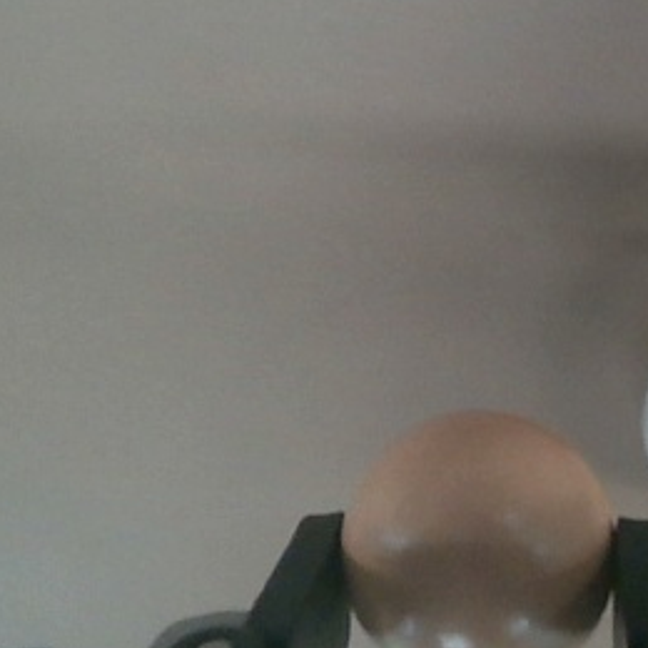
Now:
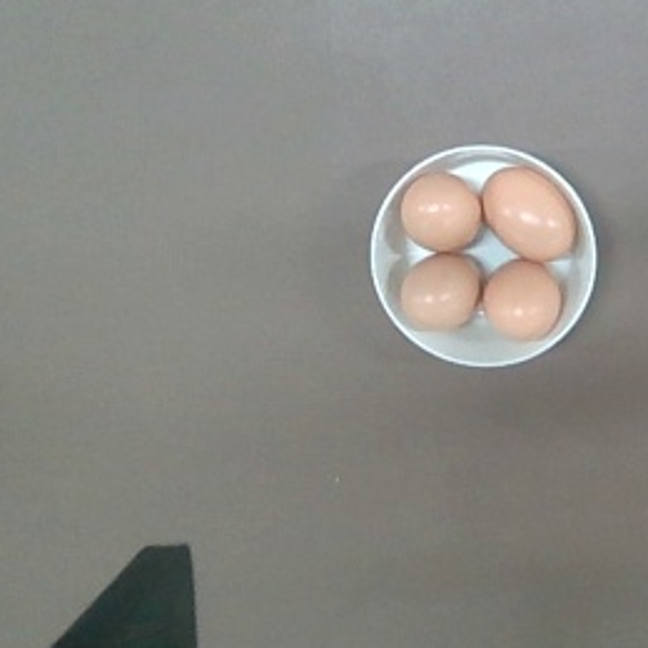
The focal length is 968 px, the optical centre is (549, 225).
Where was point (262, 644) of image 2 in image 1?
out of view
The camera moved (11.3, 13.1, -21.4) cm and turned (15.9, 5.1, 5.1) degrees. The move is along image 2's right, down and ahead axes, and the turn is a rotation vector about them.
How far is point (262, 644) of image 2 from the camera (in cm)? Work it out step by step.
Match in image 1: out of view, so can't triangulate
Depth ≈ 60.1 cm
